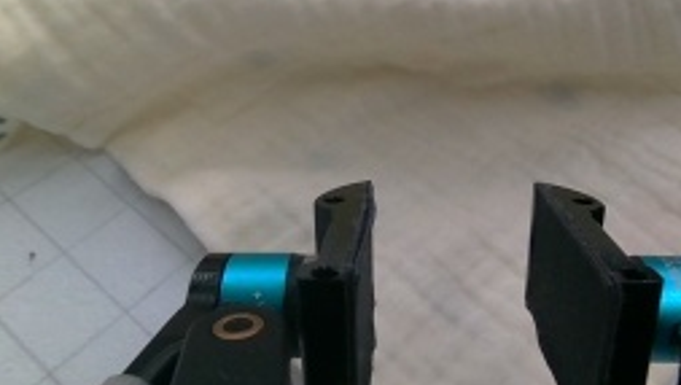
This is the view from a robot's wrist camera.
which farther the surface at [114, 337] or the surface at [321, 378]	the surface at [114, 337]
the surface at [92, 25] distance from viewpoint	6.0 inches
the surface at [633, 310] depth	2.7 inches
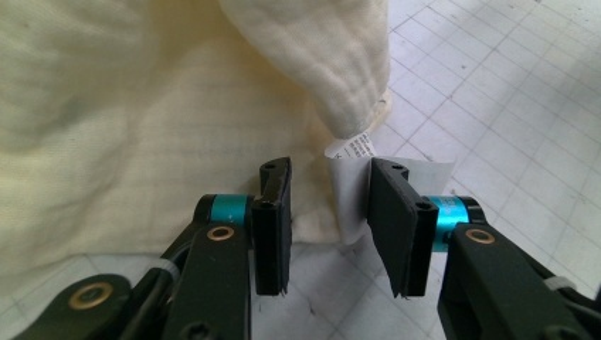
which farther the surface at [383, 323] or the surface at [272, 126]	the surface at [272, 126]
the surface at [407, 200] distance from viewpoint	2.8 inches
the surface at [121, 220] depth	3.5 inches
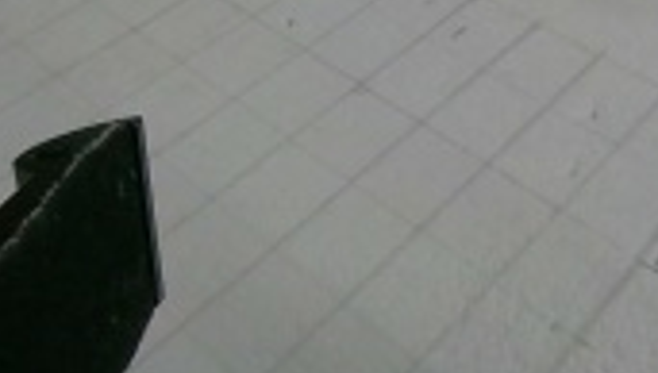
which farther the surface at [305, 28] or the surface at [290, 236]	the surface at [305, 28]
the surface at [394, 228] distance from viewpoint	6.9 inches
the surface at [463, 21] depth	8.5 inches
